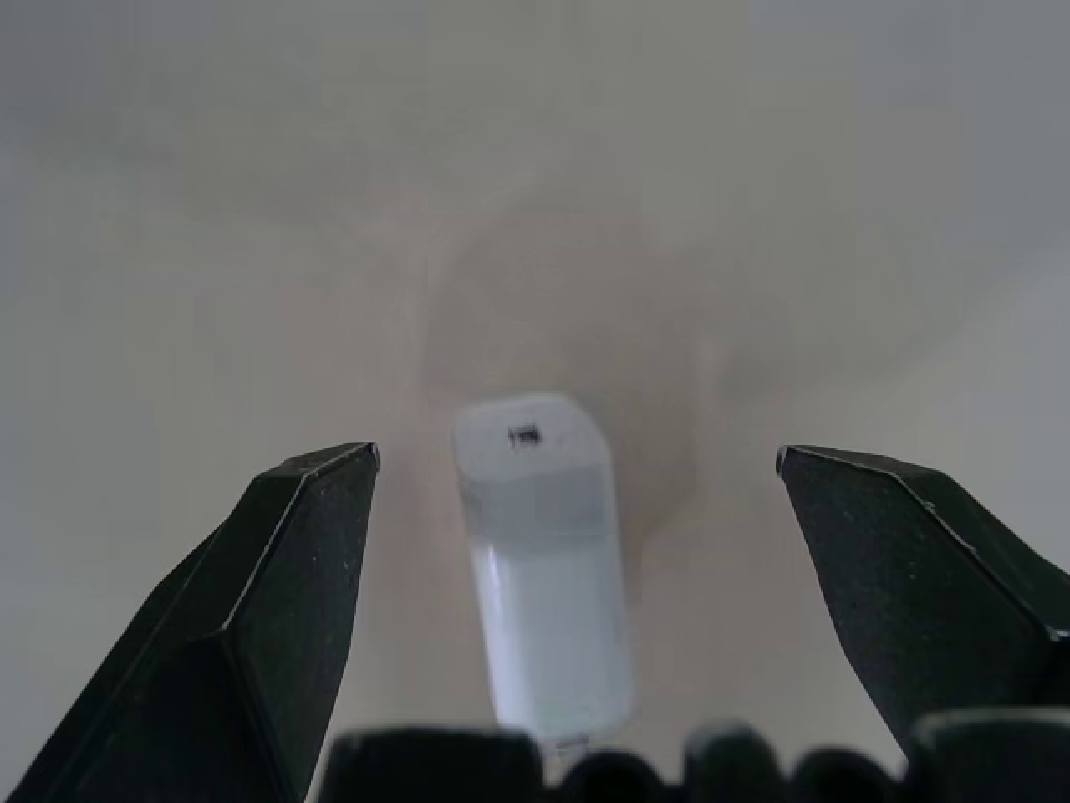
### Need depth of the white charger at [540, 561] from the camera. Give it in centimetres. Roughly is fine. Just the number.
11

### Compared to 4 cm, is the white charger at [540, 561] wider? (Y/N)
N

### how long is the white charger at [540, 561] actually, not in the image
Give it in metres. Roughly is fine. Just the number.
0.06

